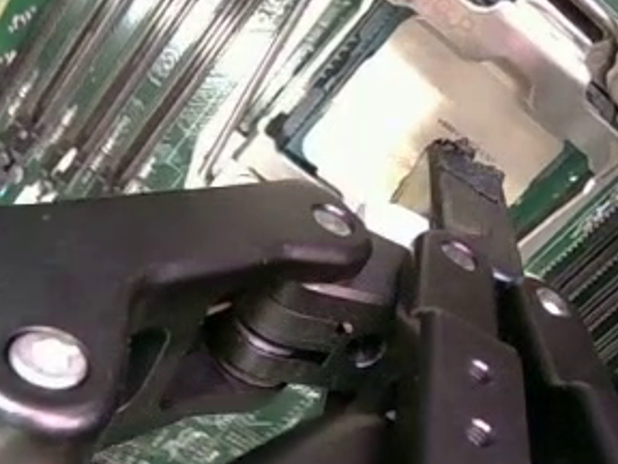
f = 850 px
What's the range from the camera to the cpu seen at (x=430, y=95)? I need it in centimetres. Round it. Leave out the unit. 17
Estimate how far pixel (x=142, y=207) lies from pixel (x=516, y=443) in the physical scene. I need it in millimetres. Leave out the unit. 50
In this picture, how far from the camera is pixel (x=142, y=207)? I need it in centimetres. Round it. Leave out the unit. 10
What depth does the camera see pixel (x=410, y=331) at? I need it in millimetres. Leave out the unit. 102
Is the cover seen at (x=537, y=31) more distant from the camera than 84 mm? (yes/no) yes
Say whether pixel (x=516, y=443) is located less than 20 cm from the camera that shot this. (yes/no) yes
